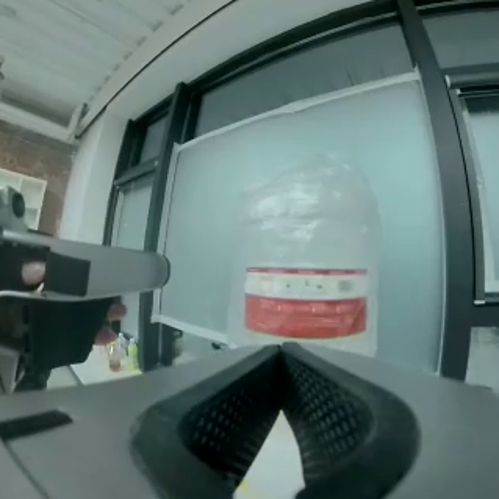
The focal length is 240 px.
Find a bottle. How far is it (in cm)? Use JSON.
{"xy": [307, 254], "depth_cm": 32.1}
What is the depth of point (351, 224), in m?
0.334
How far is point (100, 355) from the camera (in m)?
1.312
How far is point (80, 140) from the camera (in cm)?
242.5
